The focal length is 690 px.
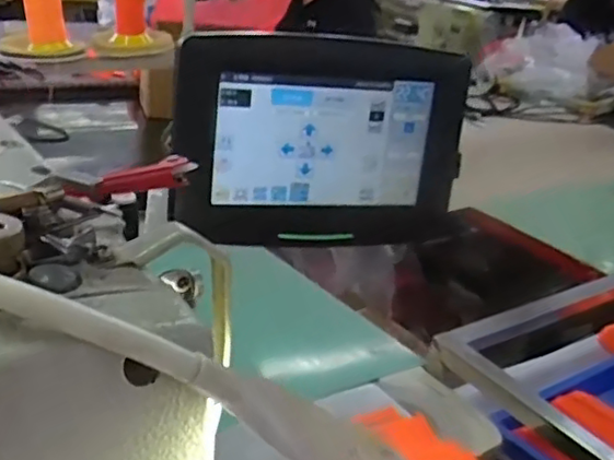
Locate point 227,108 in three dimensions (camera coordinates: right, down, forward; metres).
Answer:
(-0.053, -0.077, 0.437)

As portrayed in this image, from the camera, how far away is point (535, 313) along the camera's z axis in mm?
1303

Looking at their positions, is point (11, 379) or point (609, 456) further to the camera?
point (609, 456)

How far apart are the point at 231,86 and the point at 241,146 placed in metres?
0.04

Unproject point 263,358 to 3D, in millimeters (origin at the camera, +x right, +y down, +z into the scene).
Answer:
(-55, 154, 814)

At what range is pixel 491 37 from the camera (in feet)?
8.47

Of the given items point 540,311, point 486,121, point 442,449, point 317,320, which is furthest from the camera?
point 486,121

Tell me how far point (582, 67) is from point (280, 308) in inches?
78.23

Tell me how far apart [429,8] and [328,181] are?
2141mm

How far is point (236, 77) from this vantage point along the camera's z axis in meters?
0.44

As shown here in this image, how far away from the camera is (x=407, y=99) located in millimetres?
484

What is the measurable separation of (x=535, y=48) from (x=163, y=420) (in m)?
2.59

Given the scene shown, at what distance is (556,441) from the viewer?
0.74 m

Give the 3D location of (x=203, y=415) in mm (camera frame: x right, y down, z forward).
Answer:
(-32, 56, 202)

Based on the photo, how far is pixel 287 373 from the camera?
803 millimetres

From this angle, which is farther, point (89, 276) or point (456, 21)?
point (456, 21)

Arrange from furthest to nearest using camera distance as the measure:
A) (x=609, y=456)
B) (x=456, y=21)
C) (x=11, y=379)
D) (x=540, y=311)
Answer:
(x=456, y=21)
(x=540, y=311)
(x=609, y=456)
(x=11, y=379)

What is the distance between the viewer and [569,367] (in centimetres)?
109.3

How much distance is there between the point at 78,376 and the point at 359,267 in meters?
1.16

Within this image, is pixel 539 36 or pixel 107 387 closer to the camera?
pixel 107 387

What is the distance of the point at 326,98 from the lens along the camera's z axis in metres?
0.46

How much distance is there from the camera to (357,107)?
1.548 feet
